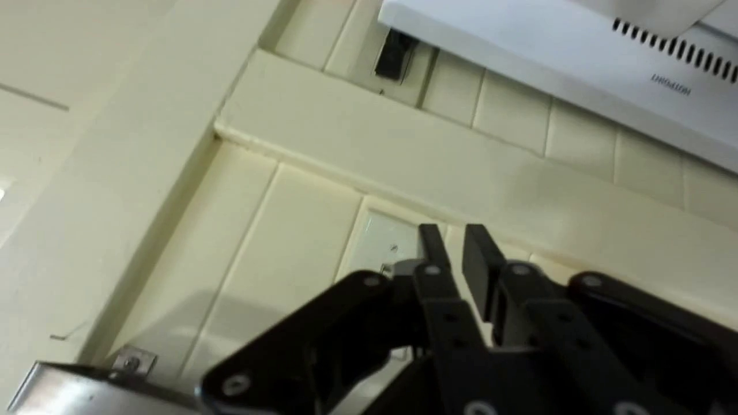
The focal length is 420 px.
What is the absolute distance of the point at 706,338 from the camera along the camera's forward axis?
0.318 feet

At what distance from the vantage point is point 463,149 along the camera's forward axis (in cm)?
41.0

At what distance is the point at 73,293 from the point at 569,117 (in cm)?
49.3

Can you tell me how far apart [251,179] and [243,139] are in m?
0.036

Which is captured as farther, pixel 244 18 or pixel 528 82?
pixel 528 82

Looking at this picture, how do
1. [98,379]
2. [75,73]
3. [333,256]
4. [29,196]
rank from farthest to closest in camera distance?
1. [75,73]
2. [29,196]
3. [333,256]
4. [98,379]

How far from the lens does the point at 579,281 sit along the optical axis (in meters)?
0.121

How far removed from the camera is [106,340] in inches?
12.05

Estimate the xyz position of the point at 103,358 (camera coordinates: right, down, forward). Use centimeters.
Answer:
(-19.1, 10.7, 30.1)

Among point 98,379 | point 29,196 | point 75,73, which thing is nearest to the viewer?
point 98,379

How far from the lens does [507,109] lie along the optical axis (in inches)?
18.18

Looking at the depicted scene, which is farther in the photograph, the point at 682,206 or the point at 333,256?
the point at 682,206

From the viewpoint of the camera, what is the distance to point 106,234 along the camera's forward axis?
0.315m

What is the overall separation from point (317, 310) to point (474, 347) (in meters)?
0.040

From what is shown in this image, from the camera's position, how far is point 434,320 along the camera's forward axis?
9.6 cm

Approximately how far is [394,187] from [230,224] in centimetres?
14.5

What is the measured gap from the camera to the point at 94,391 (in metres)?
0.225

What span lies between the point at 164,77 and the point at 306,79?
0.410ft

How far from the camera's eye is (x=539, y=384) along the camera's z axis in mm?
86

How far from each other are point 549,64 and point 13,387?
50.1 centimetres

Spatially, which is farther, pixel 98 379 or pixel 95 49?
pixel 95 49

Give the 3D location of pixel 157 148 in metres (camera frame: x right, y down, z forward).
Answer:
(-0.177, -0.050, 0.349)

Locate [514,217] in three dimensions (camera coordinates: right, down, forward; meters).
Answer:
(0.133, 0.007, 0.393)
